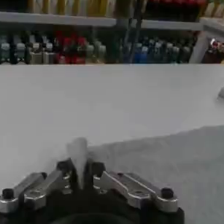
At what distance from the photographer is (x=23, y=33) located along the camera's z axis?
3.510ft

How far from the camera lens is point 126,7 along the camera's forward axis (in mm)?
1172

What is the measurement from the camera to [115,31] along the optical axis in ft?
4.12

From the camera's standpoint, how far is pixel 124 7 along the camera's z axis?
117.9cm

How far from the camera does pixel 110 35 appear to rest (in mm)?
1277
